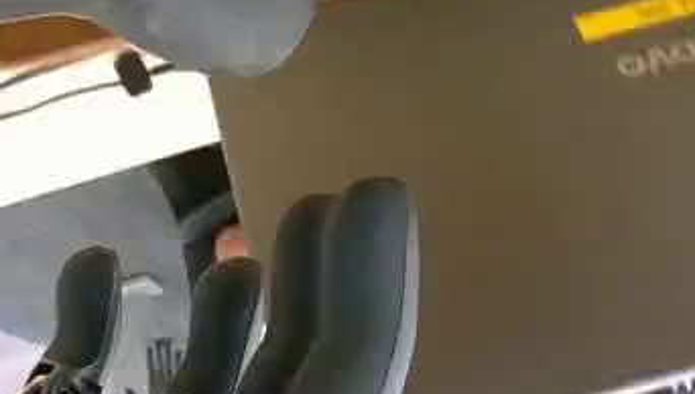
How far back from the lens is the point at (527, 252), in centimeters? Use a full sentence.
The distance between the lens and the point at (527, 252) is 29.1 centimetres.
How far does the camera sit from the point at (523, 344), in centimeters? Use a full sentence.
The picture puts the point at (523, 344) at a depth of 27.3 centimetres.
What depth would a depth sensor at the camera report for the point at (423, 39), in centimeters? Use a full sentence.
The estimated depth of the point at (423, 39) from the camera is 35.0 centimetres.
